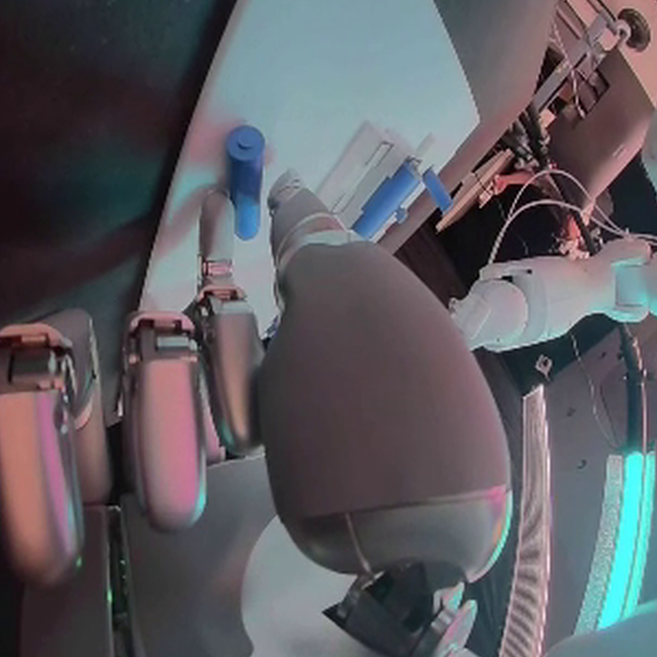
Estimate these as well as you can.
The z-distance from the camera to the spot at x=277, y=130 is 4.3 inches.
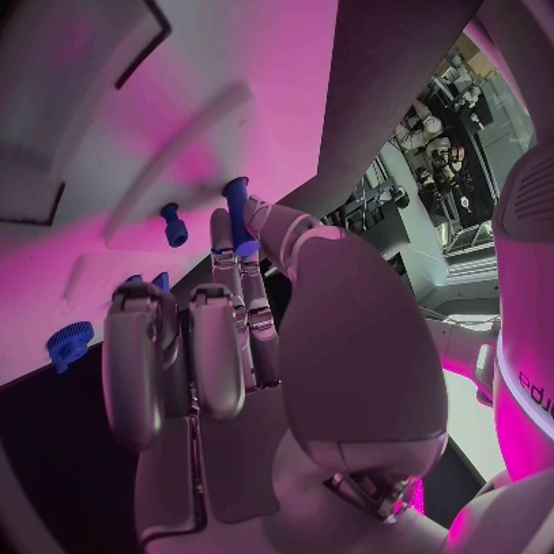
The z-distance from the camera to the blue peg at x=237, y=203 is 4.8 inches.
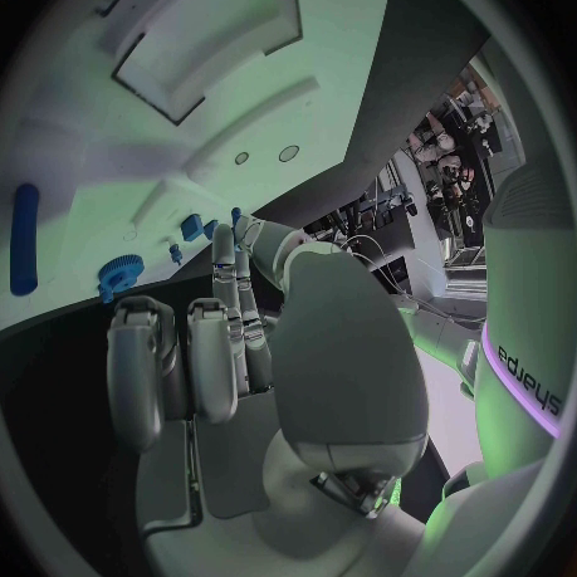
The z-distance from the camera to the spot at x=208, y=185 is 5.1 inches.
